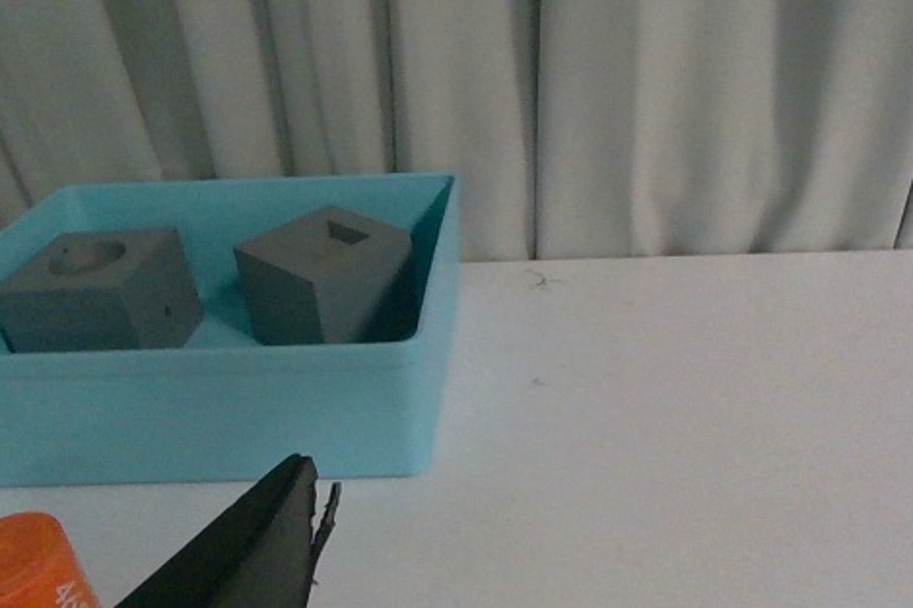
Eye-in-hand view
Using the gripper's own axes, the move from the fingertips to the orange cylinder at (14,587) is 9 inches to the left, 7 inches down and 5 inches forward.
